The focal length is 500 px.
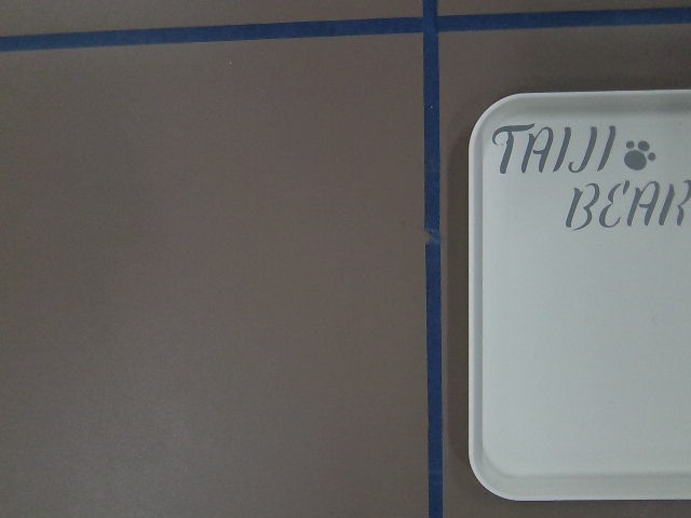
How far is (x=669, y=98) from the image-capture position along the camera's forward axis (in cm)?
31.3

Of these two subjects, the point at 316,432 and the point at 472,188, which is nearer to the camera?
the point at 472,188

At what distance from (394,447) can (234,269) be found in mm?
165

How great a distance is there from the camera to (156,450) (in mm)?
356

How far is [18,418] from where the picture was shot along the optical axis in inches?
14.12

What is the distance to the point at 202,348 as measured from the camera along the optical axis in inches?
13.69

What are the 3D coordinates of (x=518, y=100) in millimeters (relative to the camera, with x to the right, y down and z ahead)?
(109, -102, 318)

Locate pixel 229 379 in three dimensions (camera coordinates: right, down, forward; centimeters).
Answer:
(-8.1, 8.2, 34.9)

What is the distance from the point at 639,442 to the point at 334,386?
21.0cm

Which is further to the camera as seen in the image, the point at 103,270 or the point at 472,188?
the point at 103,270

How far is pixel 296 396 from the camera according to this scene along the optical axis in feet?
1.141

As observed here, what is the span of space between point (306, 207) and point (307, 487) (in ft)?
0.643

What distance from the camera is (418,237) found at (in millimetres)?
334

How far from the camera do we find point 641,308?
0.329 metres

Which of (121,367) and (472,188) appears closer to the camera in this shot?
(472,188)

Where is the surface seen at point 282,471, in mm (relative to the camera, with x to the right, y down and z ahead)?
(-45, 147, 353)

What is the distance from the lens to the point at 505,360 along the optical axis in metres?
0.337

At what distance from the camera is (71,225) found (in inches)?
13.56

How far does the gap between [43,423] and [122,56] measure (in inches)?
10.33

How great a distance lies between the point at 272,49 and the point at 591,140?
0.214m

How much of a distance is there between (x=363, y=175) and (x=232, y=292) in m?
0.119
